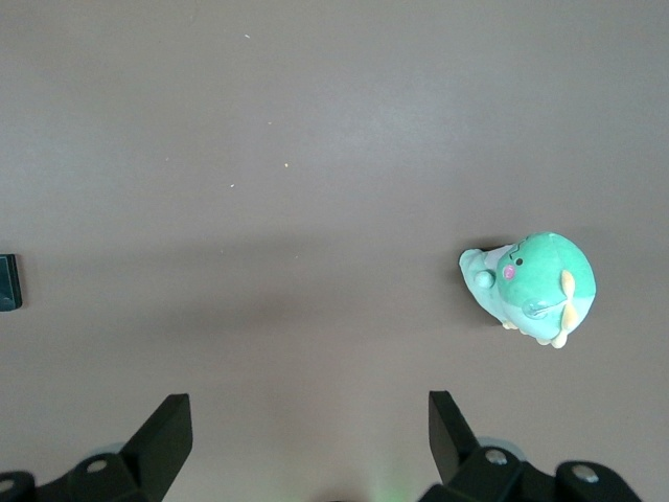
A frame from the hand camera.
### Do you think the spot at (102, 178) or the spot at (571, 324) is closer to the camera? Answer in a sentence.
When the spot at (102, 178) and the spot at (571, 324) are compared by distance to the camera, the closer is the spot at (571, 324).

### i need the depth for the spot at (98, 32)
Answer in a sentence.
Measured from the camera, the spot at (98, 32) is 54.2 cm away.

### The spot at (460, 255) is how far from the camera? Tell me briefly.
The scene depth at the spot at (460, 255) is 61.1 cm.

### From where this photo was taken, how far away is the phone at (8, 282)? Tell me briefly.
The phone at (8, 282) is at a depth of 58.3 cm.

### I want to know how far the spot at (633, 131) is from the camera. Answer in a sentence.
Looking through the camera, the spot at (633, 131) is about 58.0 cm away.

